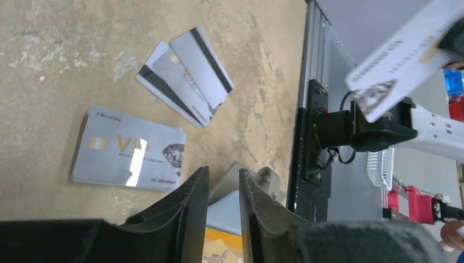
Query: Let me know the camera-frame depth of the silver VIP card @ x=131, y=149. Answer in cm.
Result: 19.0
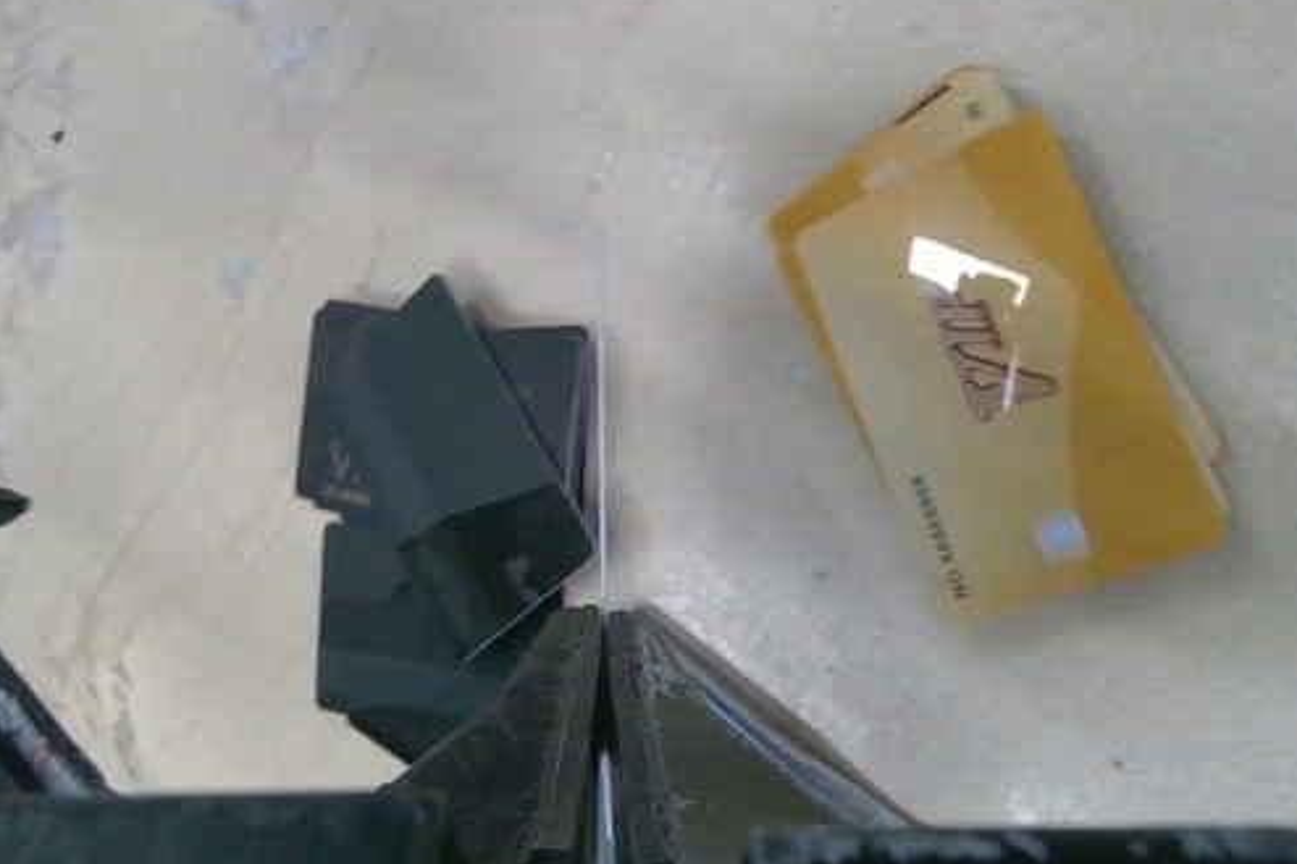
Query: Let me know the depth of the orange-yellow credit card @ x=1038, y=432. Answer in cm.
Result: 21.1
